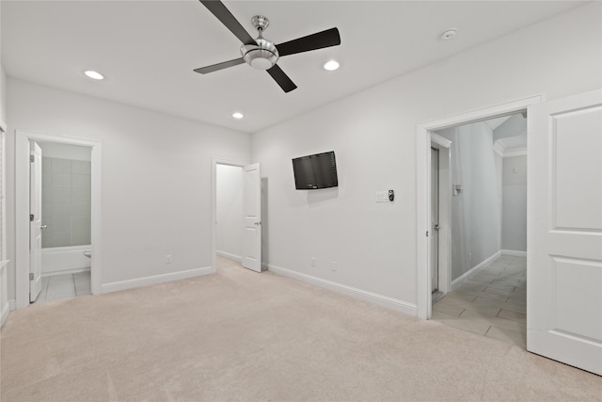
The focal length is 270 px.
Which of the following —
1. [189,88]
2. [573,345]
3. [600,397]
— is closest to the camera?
[600,397]

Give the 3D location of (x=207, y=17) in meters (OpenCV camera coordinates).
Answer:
(-0.76, -1.50, 2.19)

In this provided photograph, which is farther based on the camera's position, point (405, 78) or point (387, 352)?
point (405, 78)

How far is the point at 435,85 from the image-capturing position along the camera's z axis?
113 inches

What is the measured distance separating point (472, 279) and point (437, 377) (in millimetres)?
3216

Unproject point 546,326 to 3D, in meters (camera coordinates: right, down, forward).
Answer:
(1.98, 1.01, 2.16)

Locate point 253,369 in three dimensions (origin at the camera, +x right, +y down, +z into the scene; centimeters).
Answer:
(-36, 128, 204)

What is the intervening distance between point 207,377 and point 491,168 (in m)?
6.37

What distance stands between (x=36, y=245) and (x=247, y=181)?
3196 mm

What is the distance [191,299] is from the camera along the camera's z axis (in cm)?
354

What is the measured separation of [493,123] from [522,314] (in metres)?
4.26

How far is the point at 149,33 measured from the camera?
239cm

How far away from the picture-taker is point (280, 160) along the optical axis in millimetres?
4887

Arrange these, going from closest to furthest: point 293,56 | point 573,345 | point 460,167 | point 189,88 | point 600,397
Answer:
1. point 600,397
2. point 573,345
3. point 293,56
4. point 189,88
5. point 460,167

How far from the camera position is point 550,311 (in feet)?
7.01

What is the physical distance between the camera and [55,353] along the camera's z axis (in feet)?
7.40

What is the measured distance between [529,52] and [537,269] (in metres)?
1.85

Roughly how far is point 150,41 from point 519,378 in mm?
4094

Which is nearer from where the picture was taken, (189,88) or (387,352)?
(387,352)

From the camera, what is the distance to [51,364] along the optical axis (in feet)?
6.89

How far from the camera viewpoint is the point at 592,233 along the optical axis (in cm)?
197

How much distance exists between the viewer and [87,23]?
2.26m

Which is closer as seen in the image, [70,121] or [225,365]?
[225,365]
